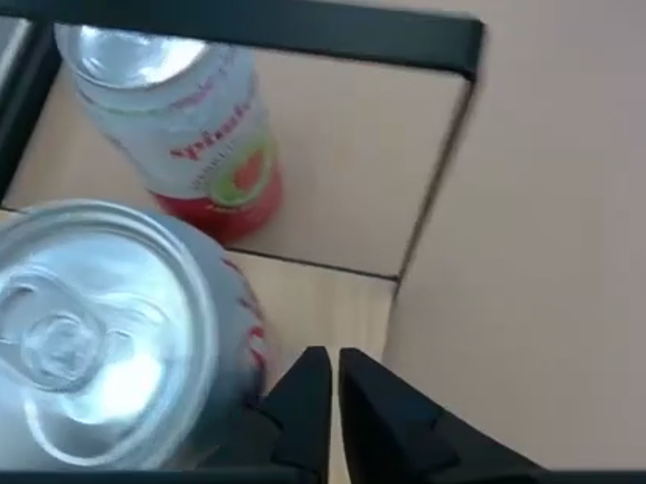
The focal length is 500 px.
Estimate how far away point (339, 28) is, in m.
0.084
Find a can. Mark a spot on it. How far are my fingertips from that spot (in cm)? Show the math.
Where the fingertips would meet: pixel (332, 371), depth ≈ 11.0 cm
Can: pixel (168, 93), depth ≈ 15.8 cm
Forward = object depth − fingertip depth = 15.8 − 11.0 = 4.8 cm
Right of the fingertips ≈ -4.7 cm
Down from the fingertips ≈ -7.9 cm
Total distance = √(forward² + right² + down²) = √(4.8² + (-4.7)² + (-7.9)²) = 10.4 cm
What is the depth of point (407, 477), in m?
0.061
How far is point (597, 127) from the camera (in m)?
0.265
